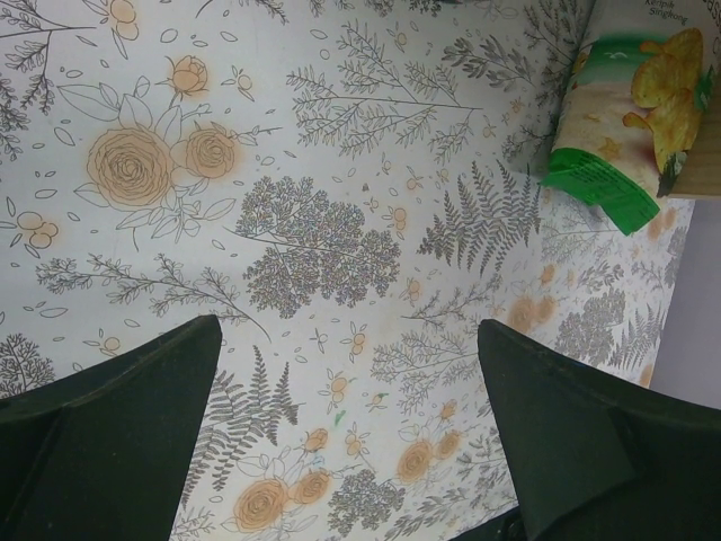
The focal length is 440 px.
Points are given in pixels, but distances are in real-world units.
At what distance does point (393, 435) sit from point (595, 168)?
0.899ft

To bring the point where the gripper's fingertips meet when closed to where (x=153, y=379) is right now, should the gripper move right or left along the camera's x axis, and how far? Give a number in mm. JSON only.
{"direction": "left", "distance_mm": 44}

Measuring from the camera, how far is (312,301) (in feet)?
0.974

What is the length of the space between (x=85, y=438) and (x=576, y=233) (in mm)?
485

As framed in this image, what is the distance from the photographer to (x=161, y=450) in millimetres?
105

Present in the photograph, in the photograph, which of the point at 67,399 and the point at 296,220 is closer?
the point at 67,399

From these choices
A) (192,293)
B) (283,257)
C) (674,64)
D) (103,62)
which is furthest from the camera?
(674,64)

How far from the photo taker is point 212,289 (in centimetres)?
25.7

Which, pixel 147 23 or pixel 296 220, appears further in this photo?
pixel 296 220

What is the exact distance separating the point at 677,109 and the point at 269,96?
33.8 centimetres

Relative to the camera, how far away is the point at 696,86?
14.54 inches

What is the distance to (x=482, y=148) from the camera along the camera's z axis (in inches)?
14.08

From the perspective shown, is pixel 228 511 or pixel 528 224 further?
pixel 528 224

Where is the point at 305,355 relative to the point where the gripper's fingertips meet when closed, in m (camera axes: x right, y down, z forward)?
(-0.030, 0.037, 0.154)

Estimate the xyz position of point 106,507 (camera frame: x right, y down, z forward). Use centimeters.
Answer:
(-4.6, 4.4, 8.2)

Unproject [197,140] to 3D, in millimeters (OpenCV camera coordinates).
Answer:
(-82, -72, 235)

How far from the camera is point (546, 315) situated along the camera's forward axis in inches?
18.23

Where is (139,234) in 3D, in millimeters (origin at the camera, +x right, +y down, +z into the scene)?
(-111, -21, 229)

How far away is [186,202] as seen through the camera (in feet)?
0.783

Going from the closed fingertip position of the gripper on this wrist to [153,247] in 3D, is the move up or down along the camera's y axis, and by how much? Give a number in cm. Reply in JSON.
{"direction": "up", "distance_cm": 3.3}

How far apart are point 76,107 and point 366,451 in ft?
0.993

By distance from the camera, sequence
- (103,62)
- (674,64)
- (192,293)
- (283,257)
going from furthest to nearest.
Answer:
(674,64)
(283,257)
(192,293)
(103,62)

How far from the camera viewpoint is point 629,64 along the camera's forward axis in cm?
34.7

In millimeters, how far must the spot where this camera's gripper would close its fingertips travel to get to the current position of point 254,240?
134

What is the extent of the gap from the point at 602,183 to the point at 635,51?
0.104m

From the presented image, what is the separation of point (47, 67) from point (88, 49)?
1.9 cm

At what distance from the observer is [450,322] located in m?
0.380
